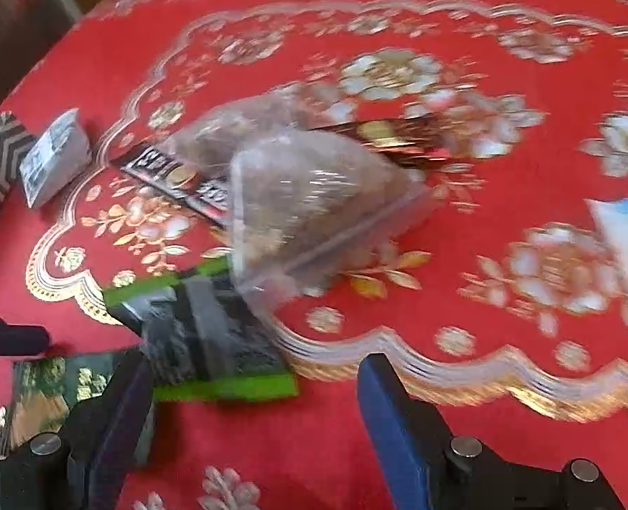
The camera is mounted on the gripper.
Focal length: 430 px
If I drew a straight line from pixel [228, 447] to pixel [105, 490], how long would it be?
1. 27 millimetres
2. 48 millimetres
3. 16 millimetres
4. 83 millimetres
4
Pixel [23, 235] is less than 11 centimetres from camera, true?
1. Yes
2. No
2
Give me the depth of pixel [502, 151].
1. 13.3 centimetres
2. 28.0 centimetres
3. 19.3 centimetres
3
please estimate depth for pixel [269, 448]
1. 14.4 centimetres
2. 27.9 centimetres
1
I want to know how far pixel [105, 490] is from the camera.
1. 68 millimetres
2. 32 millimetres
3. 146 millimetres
1
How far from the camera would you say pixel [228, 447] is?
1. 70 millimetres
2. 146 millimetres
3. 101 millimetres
2
